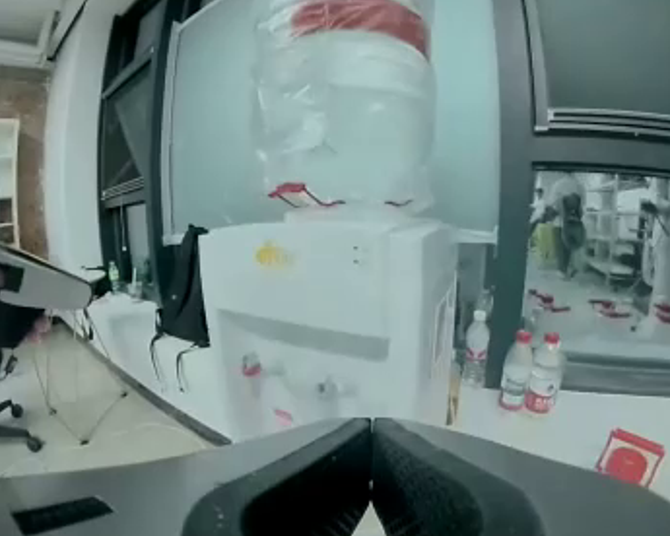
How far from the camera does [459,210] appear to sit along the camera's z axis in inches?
30.25

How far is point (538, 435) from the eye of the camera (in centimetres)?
51.0

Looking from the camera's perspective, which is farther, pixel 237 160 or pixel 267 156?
pixel 237 160

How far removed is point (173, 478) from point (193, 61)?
70.88 inches

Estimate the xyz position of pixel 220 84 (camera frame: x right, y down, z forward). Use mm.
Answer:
(-536, -829, 1198)

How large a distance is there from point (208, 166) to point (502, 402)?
4.772ft

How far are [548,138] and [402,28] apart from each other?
519 mm

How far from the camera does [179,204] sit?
4.859 ft

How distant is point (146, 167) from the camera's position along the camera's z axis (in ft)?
4.80

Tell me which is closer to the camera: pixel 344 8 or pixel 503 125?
pixel 344 8

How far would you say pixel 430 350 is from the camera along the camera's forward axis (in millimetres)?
293

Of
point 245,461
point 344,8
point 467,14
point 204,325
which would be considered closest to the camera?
point 245,461

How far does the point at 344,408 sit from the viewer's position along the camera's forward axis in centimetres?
33.8

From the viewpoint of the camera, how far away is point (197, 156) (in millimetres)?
1344

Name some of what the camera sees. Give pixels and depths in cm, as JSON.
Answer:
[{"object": "taps", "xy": [327, 391], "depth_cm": 35.6}]

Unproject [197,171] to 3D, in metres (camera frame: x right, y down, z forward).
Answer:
(-0.678, -0.466, 1.362)

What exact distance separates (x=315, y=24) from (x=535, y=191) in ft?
2.20

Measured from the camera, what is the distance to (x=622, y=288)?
56.8 centimetres
